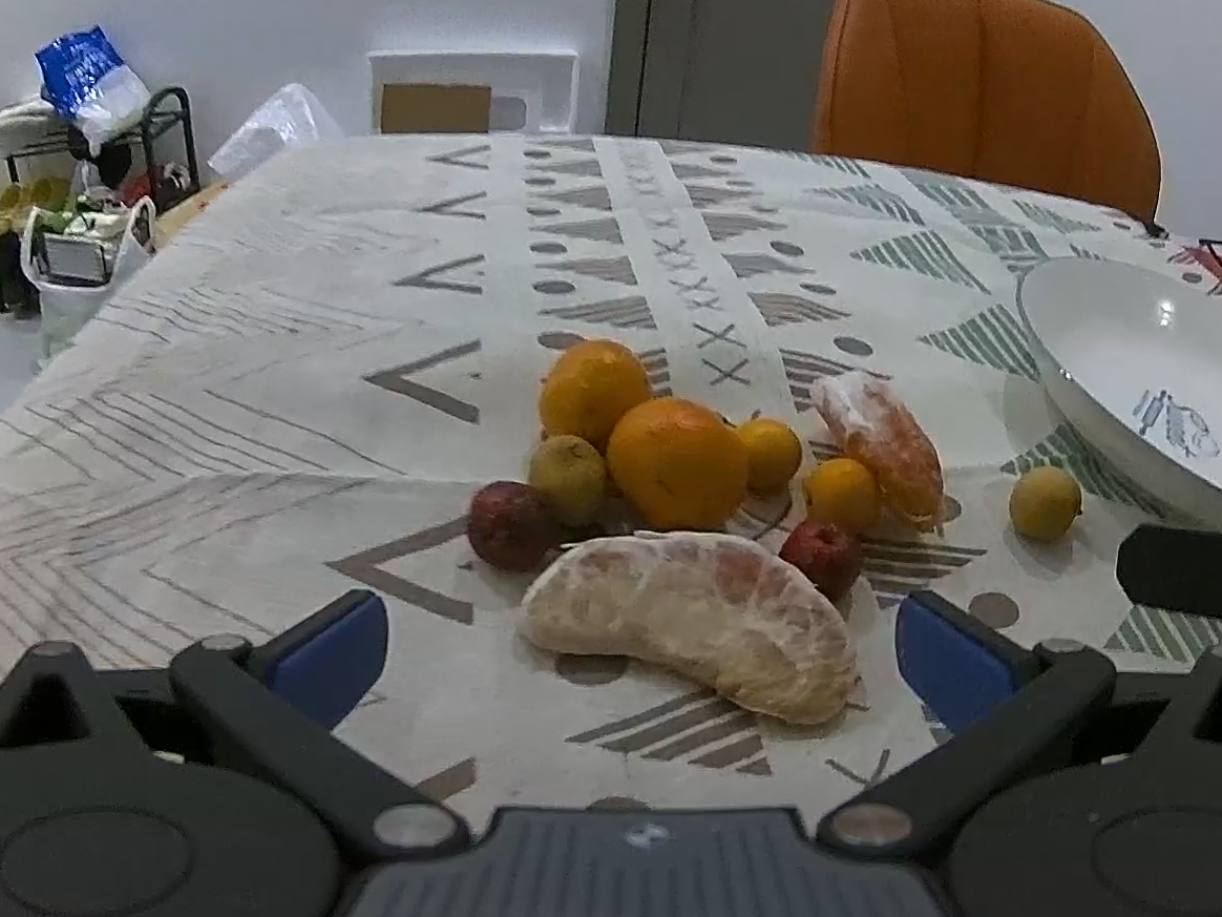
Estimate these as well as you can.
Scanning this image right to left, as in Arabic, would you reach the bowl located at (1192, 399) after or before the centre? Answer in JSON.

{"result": "before"}

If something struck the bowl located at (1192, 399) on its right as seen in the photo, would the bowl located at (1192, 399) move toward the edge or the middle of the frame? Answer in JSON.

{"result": "the middle"}

